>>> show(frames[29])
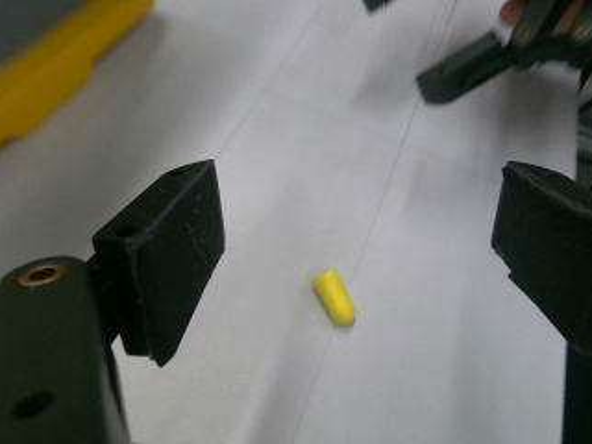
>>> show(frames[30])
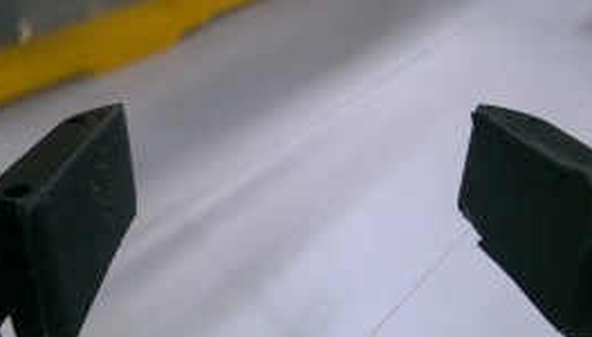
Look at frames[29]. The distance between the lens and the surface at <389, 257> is 201 millimetres.
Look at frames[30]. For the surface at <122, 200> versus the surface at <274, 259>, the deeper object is the surface at <274, 259>.
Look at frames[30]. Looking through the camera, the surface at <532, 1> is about 396 millimetres away.
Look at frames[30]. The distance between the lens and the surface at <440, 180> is 245 millimetres.
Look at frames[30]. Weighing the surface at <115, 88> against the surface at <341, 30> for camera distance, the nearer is the surface at <115, 88>.
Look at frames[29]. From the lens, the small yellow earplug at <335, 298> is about 178 millimetres away.
